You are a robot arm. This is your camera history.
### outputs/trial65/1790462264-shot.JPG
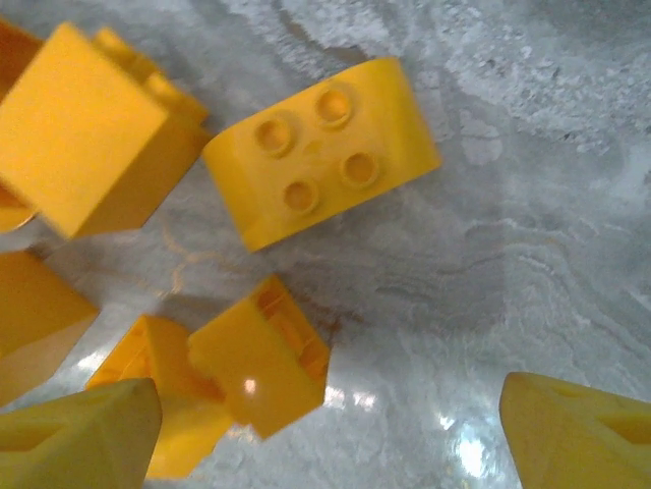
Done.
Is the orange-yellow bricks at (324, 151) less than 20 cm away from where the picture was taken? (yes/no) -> yes
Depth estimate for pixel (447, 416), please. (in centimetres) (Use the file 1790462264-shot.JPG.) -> 12.5
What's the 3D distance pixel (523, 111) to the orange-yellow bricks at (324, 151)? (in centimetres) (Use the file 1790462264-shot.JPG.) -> 6.2
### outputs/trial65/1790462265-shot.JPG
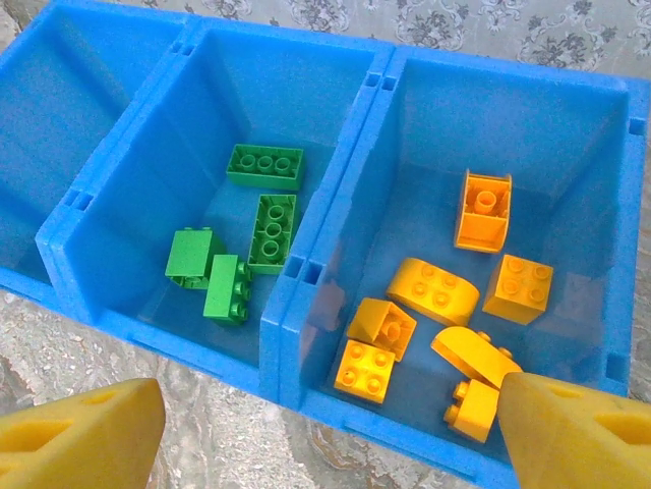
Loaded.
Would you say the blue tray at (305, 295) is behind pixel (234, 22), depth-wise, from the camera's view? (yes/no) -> no
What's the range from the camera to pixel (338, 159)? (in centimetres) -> 23.2
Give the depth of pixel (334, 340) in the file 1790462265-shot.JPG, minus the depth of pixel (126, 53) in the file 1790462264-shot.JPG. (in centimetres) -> 17.7
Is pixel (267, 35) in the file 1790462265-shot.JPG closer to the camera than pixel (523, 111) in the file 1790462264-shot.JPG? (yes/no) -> no
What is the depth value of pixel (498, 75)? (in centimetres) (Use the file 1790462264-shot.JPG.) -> 11.4
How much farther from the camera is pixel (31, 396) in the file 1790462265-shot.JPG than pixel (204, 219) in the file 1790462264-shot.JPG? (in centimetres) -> 18.8
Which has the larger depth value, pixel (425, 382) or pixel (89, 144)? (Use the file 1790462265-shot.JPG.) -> pixel (89, 144)
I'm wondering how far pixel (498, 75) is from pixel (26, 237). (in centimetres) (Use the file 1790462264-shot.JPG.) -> 15.3
